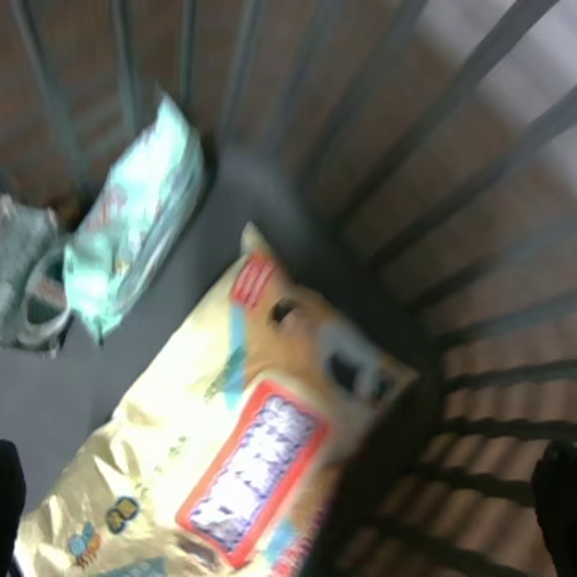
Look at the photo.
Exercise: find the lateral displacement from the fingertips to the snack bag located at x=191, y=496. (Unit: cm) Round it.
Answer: left: 4 cm
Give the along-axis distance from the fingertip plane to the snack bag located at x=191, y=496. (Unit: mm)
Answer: 110 mm
